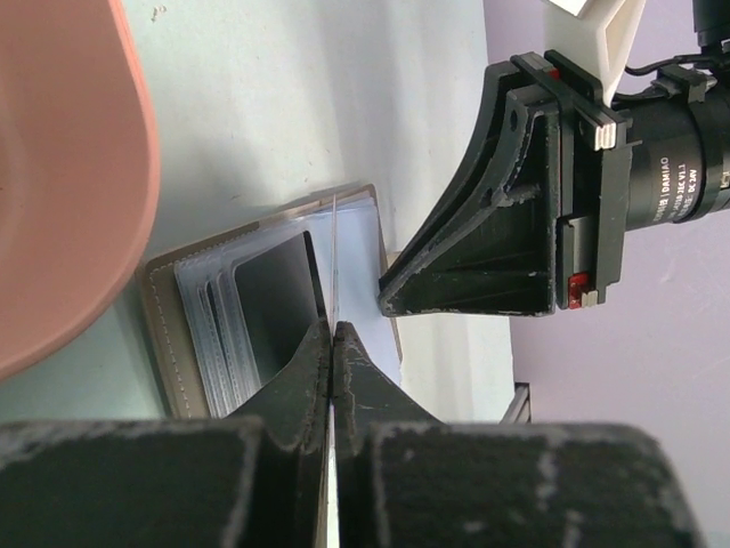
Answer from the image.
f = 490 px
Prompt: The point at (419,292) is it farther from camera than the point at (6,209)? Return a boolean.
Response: True

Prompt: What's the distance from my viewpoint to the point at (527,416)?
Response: Depth: 25.3 in.

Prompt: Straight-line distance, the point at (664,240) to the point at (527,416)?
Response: Straight line: 10.5 in.

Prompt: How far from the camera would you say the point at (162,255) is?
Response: Depth: 5.5 in.

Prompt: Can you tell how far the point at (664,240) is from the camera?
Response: The depth is 22.4 in.

